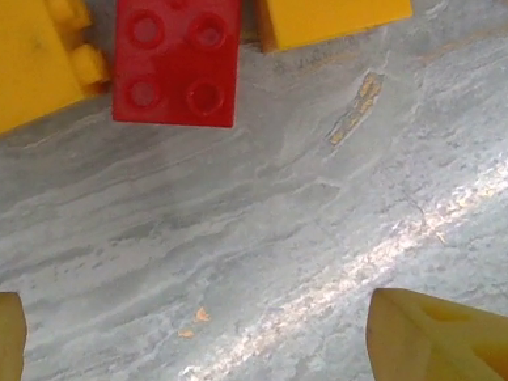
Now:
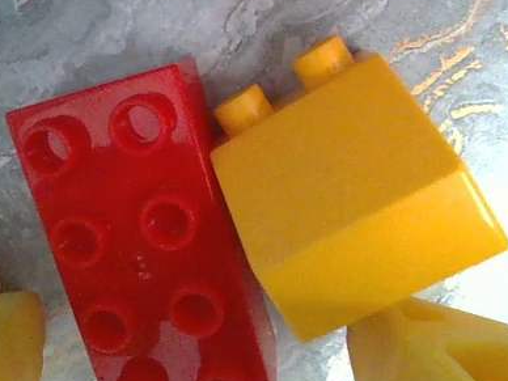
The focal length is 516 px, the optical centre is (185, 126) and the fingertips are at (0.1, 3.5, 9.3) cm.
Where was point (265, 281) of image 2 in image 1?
out of view
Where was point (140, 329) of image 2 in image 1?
[167, 38]
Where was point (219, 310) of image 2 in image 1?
[224, 34]
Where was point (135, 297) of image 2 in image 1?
[171, 14]
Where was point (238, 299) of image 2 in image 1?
[237, 34]
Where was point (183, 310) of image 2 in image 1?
[201, 30]
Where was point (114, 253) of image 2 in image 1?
out of view
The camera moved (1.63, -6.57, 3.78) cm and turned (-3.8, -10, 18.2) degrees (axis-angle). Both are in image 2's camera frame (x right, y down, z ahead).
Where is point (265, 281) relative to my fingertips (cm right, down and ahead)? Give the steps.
In image 1: out of view, so can't triangulate
Depth by eye ≈ 7.2 cm
Right of the camera = (x - centre x) × depth / focal length = (265 - 185) × 7.2 / 516 = 1.1 cm
Down from the camera = (y - centre y) × depth / focal length = (281 - 126) × 7.2 / 516 = 2.2 cm
From the fingertips = (right, down, depth) - fingertips = (1.1, 2.2, 7.2) - (0.1, 3.5, 9.3) = (1.0, -1.3, -2.1) cm
Is that point where the fingertips would close? no
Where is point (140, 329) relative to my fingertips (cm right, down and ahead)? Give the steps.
In image 1: (167, 38)
Lens distortion: small
Corrected for the turn = (167, 38) rotated by (3.8, 10, -18.2) degrees = (224, -2)
Parallax in y = -2 - 329 = -331 px
Pixels from centre = -2 - 126 = -128 px
Depth = (focal length × move down - pixels from centre × move ahead) / parallax = (516 × (-6.57) - (-128) × 3.78) / (-331) = (-3390.12 - (-483.84)) / (-331) = -2906.28 / (-331) = 8.8 cm
Right of the camera = (x - centre x) × depth / focal length = (140 - 185) × 8.8 / 516 = -0.8 cm
Down from the camera = (y - centre y) × depth / focal length = (329 - 126) × 8.8 / 516 = 3.5 cm
From the fingertips = (right, down, depth) - fingertips = (-0.8, 3.5, 8.8) - (0.1, 3.5, 9.3) = (-0.9, 0.0, -0.5) cm
Is that point where the fingertips would close? yes
